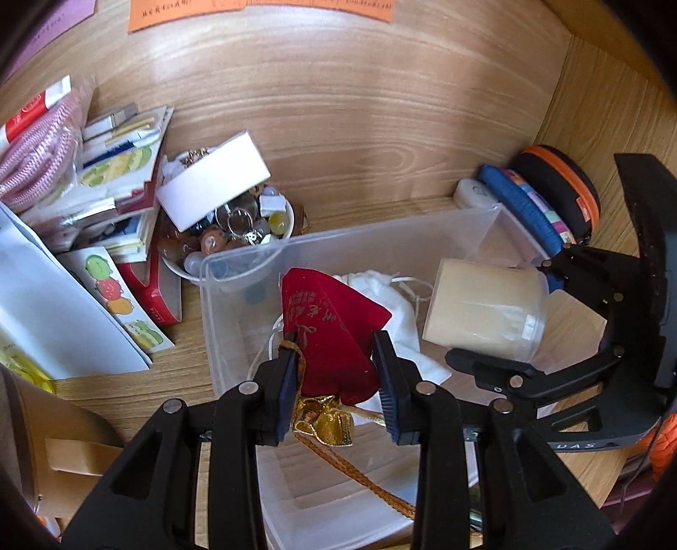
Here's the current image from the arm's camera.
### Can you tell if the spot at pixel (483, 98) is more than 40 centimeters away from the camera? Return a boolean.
false

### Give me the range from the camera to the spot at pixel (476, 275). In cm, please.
13.3 centimeters.

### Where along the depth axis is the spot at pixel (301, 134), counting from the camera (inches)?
That's 8.1 inches.

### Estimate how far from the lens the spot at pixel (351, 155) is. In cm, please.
The camera is 24.3 centimeters from the spot at pixel (351, 155).

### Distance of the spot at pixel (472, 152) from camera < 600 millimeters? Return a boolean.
true

